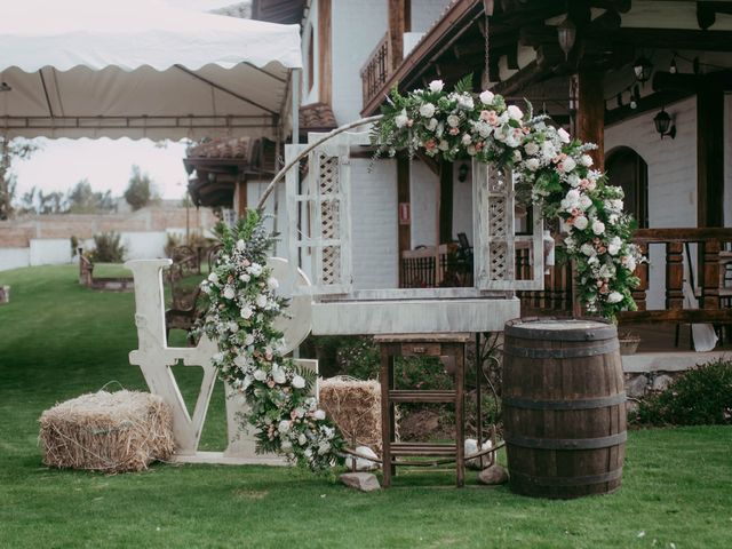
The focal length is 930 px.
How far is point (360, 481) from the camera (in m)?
5.160
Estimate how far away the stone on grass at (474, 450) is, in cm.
559.4
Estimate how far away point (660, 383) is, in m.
7.309
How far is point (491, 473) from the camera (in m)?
5.162
